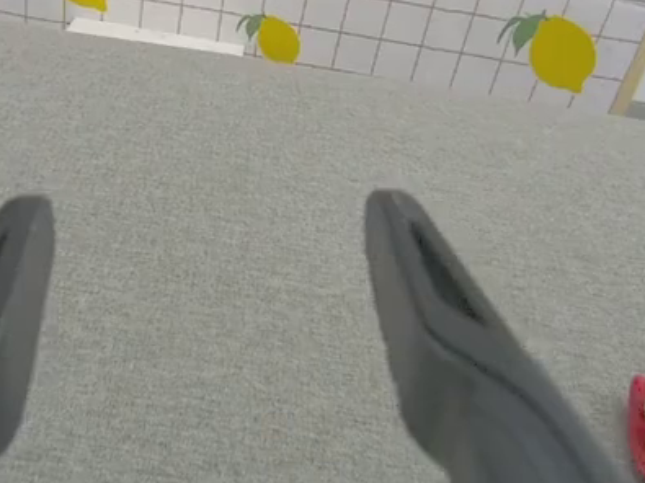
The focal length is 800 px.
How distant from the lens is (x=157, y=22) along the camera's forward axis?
0.933 m

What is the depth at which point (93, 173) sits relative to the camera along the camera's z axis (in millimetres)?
323

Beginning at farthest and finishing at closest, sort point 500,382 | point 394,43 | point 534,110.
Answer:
point 394,43 → point 534,110 → point 500,382

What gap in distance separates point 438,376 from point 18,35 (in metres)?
0.417

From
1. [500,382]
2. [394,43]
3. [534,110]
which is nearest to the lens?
[500,382]

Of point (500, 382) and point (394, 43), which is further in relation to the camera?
point (394, 43)

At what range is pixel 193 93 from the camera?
1.326ft

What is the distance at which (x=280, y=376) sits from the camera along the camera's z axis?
0.260 meters

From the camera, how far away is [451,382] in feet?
0.276

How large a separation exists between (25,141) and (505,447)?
0.300 meters

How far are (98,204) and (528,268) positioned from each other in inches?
6.75

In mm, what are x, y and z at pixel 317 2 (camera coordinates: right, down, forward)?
(-5, -286, 930)

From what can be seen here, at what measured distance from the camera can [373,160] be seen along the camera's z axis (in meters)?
0.378

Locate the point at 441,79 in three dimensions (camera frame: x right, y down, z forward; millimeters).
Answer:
(142, -200, 985)

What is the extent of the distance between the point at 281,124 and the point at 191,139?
5.0 cm

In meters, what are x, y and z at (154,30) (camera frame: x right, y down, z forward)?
(-0.205, -0.263, 0.943)

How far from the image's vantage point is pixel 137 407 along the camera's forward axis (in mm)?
240

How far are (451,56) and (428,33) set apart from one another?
0.041m

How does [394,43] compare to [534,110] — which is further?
[394,43]

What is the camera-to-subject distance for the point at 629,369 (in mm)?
300

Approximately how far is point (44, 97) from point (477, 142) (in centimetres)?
21.8

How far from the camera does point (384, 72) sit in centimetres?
97.5
